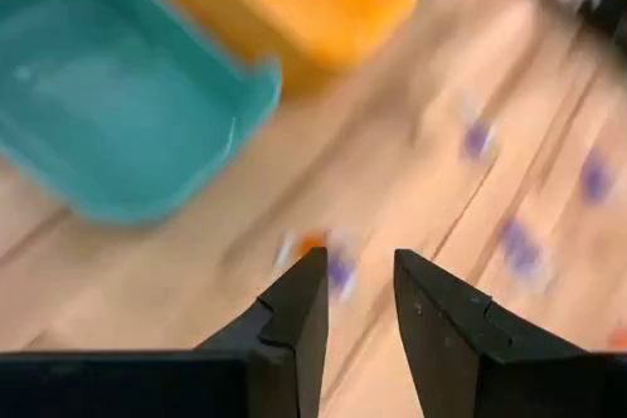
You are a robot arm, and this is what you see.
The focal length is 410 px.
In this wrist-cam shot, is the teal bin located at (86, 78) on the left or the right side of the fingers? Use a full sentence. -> For alignment with the teal bin located at (86, 78), the direction of travel is left.
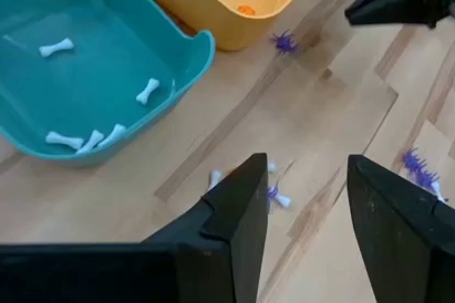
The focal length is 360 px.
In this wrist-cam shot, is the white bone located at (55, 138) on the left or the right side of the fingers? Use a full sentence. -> For alignment with the white bone located at (55, 138), the direction of travel is left.
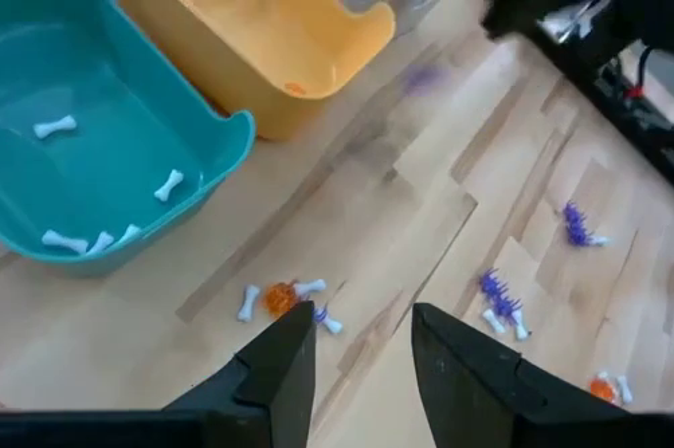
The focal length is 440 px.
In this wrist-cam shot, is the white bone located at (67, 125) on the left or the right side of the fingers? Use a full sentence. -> For alignment with the white bone located at (67, 125), the direction of travel is left.
